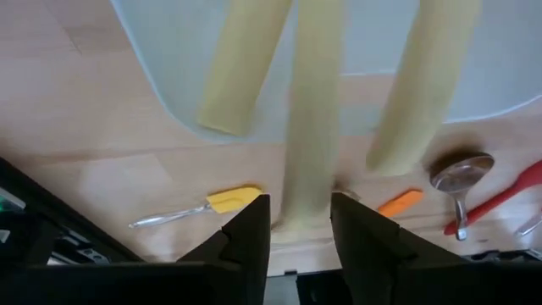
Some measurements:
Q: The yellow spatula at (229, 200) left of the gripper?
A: yes
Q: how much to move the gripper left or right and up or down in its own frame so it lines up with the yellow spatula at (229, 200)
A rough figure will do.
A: left by 0.06 metres, then down by 0.10 metres
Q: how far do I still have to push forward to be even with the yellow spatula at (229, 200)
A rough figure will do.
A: 0.18 metres
